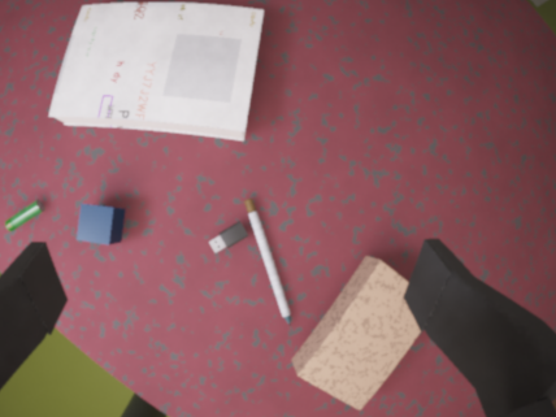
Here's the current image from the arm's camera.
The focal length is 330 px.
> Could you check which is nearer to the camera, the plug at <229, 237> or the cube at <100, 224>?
the cube
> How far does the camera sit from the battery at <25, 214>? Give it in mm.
about 268 mm
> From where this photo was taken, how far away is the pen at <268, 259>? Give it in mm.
about 304 mm
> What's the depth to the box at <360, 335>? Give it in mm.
about 283 mm
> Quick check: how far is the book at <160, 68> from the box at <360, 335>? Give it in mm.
about 308 mm
